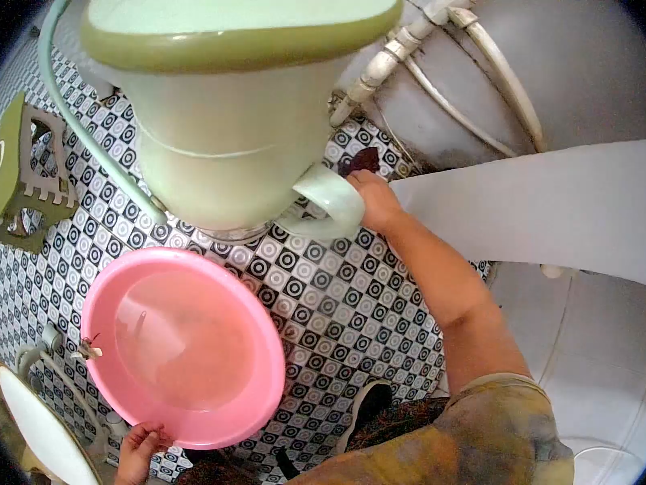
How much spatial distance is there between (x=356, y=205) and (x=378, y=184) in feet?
0.810

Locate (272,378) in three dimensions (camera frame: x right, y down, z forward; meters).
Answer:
(-0.080, 0.207, 0.336)

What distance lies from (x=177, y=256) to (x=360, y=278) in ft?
1.097

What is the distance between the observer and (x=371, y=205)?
370 millimetres

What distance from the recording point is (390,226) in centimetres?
35.0

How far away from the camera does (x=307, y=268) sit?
448 millimetres

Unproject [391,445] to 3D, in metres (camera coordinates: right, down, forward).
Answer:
(0.061, 0.188, 0.166)

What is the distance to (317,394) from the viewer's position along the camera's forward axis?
450mm

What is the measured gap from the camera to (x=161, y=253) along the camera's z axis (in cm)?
29.6

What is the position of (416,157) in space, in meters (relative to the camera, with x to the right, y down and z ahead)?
(0.215, -0.200, 0.526)

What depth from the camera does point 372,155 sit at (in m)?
0.465

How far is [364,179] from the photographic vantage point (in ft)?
1.321

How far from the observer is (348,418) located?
0.472 meters

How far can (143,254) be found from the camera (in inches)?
11.91
